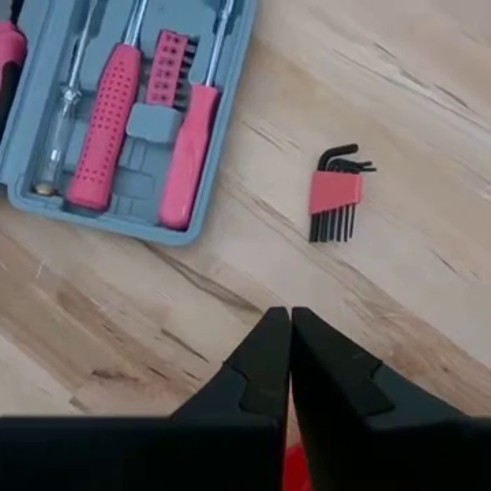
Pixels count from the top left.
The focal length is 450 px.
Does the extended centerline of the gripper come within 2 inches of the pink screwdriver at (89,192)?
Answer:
No
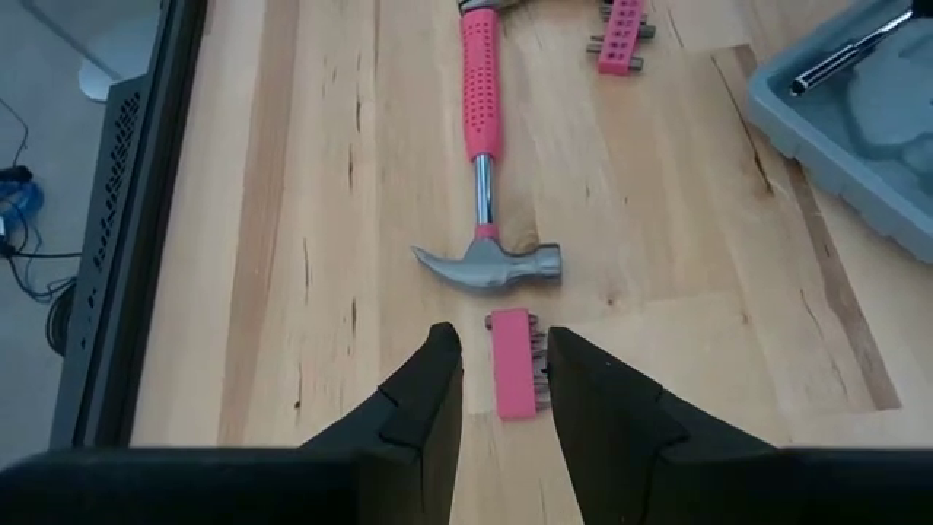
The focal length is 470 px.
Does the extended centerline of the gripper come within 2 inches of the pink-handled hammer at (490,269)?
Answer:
Yes
